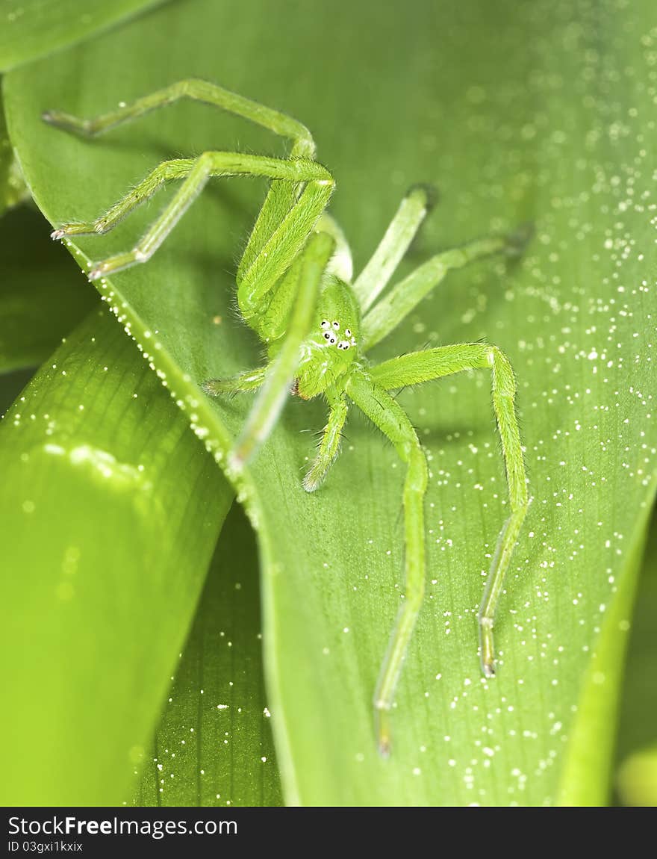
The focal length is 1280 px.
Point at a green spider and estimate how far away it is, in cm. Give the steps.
Position in the image: (327, 326)
Endpoints: (178, 84), (492, 671)
Apparent span = sqrt((492 - 178)**2 + (671 - 84)**2) = 666 px
True span ~ 2.8 cm
Depth = focal length * true span / apparent span = 1280 * 2.8 / 666 = 5.4 cm
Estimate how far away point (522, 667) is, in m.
0.044
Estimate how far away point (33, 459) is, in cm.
4.4
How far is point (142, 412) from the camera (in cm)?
4.7
